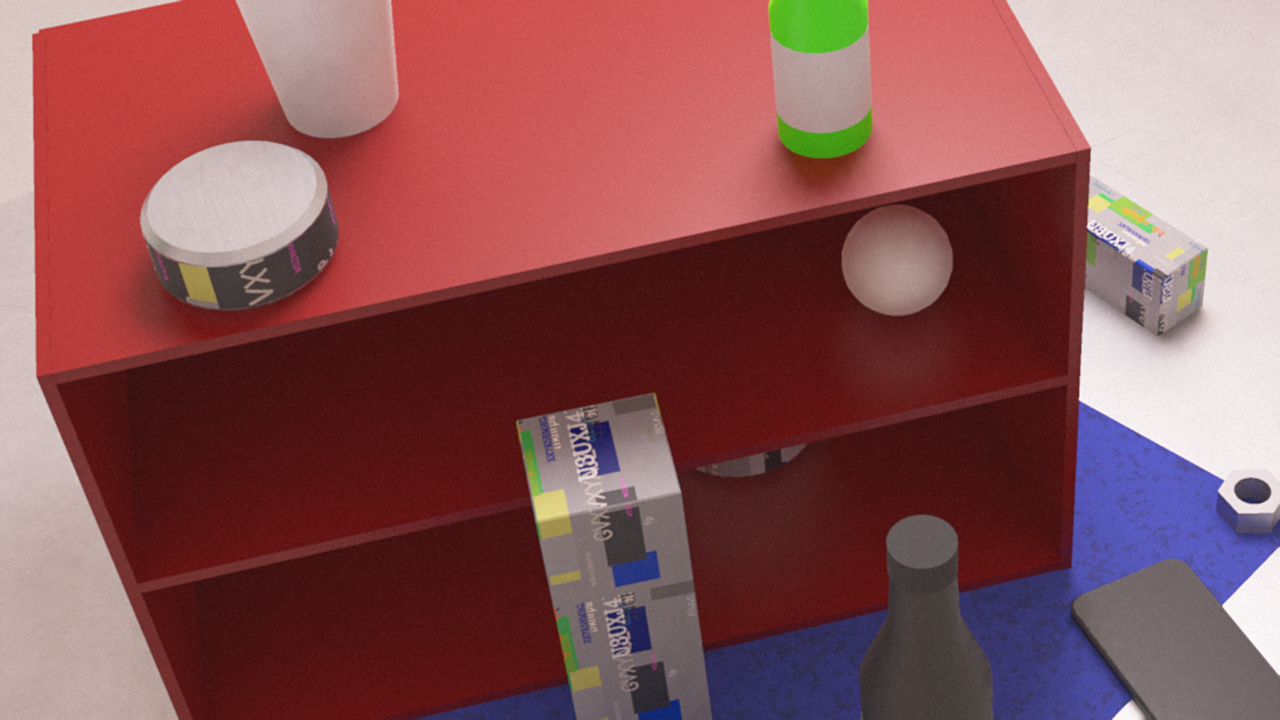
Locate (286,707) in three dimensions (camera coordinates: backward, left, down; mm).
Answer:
(-1199, 190, 187)

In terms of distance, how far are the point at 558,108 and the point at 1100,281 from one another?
433 millimetres

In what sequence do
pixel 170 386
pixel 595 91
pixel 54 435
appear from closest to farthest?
pixel 595 91 → pixel 170 386 → pixel 54 435

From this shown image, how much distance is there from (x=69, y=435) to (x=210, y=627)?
0.267 meters

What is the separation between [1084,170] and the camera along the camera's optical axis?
102.2 centimetres

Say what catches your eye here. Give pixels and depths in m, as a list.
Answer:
- box (617, 560): 1.033 m
- nut (1245, 512): 1.212 m

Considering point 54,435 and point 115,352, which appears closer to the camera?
point 115,352

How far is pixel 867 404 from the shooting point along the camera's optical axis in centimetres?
111.4

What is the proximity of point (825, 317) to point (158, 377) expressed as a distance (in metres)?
0.355

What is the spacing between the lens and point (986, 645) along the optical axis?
1.188 meters

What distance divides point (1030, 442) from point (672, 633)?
0.261m

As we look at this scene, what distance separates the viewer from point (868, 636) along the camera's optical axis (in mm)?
1201

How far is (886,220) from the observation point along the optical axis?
1126 millimetres

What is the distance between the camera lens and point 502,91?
1.091m

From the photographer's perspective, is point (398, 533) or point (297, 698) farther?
point (297, 698)

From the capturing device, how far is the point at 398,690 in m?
1.199

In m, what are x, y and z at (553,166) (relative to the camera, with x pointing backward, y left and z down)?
(-1.045, 0.041, -0.091)

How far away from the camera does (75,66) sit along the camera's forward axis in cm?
114.4
